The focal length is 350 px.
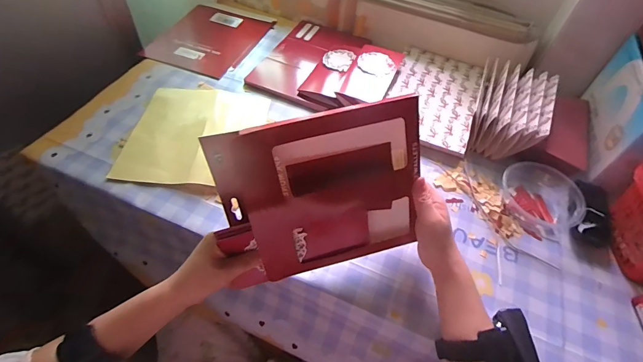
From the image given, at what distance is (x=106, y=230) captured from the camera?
1.914 feet

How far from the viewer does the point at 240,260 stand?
403 millimetres

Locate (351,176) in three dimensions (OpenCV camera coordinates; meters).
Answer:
(0.036, -0.005, 0.416)

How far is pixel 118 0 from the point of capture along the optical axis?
0.752 meters

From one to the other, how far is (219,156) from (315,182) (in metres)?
0.110

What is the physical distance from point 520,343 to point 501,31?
54.4 cm

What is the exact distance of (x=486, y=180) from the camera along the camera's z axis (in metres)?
0.574

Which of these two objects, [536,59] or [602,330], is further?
[536,59]

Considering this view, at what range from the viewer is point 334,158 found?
410 mm

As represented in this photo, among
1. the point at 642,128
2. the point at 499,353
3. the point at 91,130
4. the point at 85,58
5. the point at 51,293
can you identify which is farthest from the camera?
the point at 51,293

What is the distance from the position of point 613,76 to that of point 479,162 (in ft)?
0.851

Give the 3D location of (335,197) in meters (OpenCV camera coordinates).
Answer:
(0.017, 0.019, 0.418)

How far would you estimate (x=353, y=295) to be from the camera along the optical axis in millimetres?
447

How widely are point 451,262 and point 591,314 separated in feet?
0.727

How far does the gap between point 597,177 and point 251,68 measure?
0.639 metres

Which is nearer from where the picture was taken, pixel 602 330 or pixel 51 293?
pixel 602 330

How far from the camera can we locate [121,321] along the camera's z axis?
362mm

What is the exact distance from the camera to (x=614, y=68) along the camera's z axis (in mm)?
603

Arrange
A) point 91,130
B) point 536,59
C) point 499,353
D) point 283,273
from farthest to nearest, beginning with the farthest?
point 536,59 > point 91,130 > point 283,273 > point 499,353

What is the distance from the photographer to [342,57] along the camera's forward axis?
2.328 feet

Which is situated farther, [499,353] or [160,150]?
[160,150]

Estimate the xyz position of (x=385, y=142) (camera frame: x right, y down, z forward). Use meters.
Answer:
(0.074, -0.045, 0.409)

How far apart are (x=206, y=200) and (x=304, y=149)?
198 millimetres
